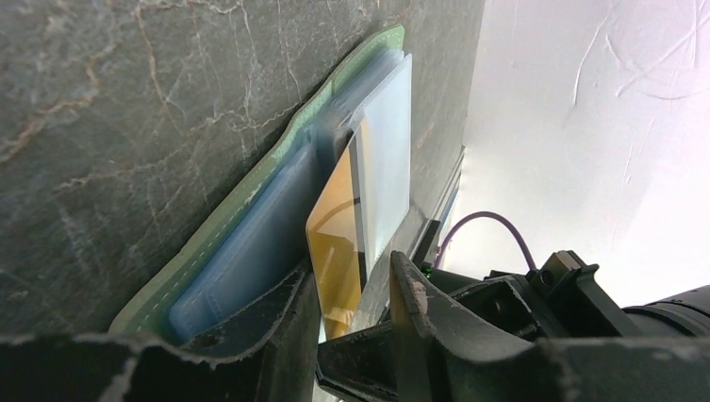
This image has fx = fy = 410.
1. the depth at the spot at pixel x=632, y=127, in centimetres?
approx. 53.3 centimetres
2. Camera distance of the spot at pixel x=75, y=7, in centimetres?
approx. 6.1 centimetres
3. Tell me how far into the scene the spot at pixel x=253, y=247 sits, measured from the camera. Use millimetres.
approx. 104 millimetres
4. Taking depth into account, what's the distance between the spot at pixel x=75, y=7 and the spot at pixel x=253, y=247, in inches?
approx. 2.4 inches
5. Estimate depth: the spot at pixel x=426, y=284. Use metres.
approx. 0.108 metres
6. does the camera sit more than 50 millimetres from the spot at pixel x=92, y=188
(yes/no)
yes
